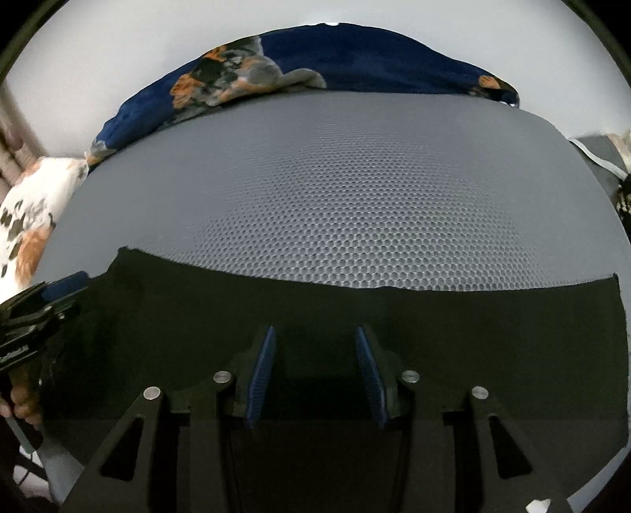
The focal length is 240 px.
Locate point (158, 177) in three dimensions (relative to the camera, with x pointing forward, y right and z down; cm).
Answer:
(28.7, -23.0, -13.4)

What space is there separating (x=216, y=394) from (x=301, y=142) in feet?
0.876

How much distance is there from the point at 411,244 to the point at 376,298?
56 mm

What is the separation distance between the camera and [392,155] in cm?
22.5

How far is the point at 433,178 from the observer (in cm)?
20.3

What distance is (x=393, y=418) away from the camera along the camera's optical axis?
0.063 m

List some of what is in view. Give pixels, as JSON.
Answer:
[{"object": "white floral pillow", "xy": [27, 220]}]

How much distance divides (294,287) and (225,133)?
0.916 ft

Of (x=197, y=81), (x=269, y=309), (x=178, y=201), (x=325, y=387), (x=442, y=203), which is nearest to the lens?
(x=325, y=387)

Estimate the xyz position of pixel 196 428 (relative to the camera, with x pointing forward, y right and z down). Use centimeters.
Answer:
(5.2, -3.4, 4.6)

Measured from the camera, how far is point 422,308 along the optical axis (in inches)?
5.65

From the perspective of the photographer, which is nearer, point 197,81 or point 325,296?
point 325,296

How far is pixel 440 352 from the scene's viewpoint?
0.413 ft

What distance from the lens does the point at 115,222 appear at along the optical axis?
10.30 inches

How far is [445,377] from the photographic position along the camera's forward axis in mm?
117

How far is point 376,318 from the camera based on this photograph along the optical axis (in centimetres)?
14.5

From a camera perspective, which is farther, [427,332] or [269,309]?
[269,309]

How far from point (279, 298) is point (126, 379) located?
0.151 meters
